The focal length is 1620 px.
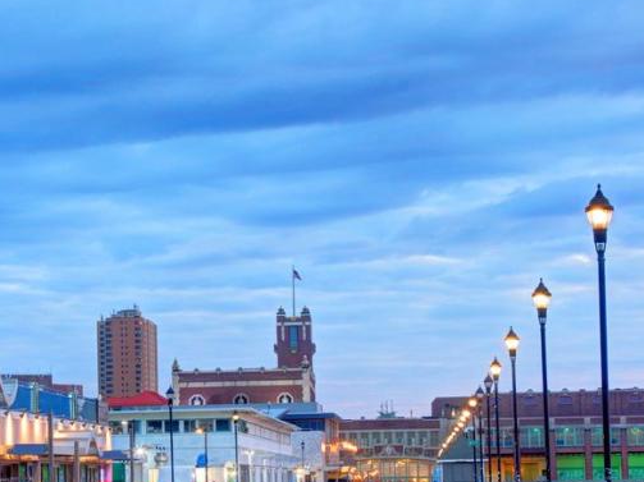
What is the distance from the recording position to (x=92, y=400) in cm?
6749

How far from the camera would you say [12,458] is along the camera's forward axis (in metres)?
51.3

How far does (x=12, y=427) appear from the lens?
51419 mm

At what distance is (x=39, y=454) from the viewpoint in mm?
48762
